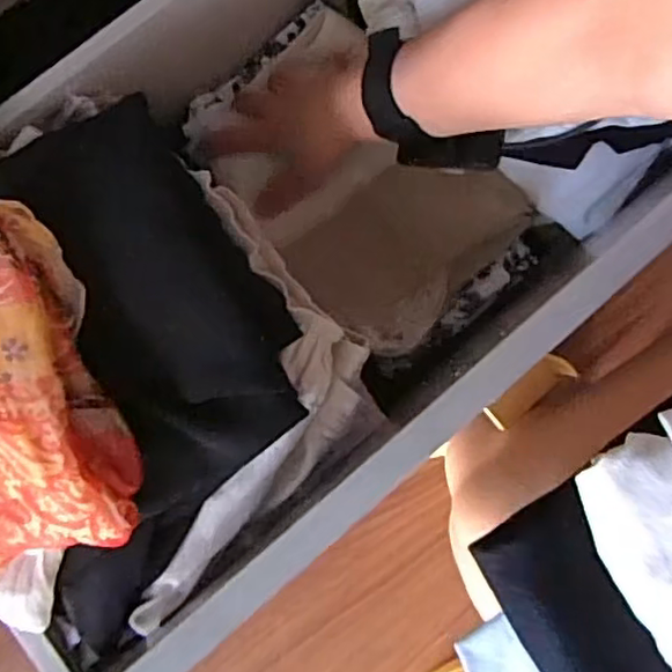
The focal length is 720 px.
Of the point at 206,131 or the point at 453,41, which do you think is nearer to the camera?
the point at 453,41

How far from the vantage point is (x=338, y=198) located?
0.52m

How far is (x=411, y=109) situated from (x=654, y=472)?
0.23m

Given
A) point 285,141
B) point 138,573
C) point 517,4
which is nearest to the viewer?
point 517,4

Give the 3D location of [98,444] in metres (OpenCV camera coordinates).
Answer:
(-0.115, 0.051, 0.363)

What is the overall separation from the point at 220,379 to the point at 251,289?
0.163 ft

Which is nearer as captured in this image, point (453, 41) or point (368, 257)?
point (453, 41)

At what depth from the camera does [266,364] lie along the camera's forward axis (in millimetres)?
368

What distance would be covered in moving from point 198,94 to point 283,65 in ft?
0.24

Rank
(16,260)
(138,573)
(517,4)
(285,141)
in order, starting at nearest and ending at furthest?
(517,4) → (16,260) → (138,573) → (285,141)

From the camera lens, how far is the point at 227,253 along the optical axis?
0.38 m

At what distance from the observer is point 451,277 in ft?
1.77

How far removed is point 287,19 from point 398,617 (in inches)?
21.93

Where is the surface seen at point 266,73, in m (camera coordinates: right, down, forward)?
(-0.057, -0.216, 0.569)

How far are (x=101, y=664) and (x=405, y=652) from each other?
14.68 inches

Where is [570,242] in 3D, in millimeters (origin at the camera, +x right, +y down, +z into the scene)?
(185, -75, 559)

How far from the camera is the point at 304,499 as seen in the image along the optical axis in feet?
1.45

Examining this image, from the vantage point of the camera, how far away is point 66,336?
0.37 m

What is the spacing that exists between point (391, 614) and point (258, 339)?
0.46 metres

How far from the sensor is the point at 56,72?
44.4cm

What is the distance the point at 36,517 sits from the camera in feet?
1.17

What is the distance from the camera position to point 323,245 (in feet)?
1.75
